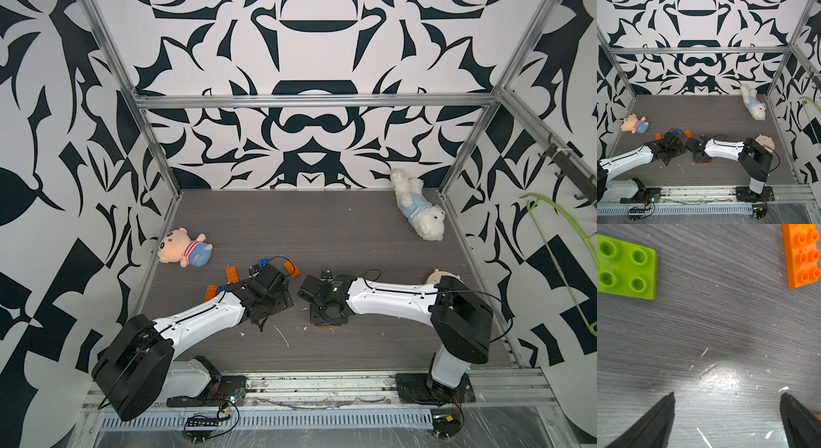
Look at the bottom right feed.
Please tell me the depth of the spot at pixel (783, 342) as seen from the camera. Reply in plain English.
It's about 13.4 centimeters away.
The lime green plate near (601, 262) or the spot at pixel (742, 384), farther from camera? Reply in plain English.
I think the spot at pixel (742, 384).
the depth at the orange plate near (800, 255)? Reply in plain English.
Its depth is about 10.4 centimeters.
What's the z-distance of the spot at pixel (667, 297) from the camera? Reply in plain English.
10.3 centimeters.
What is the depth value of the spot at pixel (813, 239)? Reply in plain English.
The camera is 10.3 centimeters from the spot at pixel (813, 239).
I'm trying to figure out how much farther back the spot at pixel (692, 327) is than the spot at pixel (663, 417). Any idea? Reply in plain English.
Just about 2.4 centimeters.
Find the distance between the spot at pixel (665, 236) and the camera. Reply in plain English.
It's about 9.5 centimeters away.
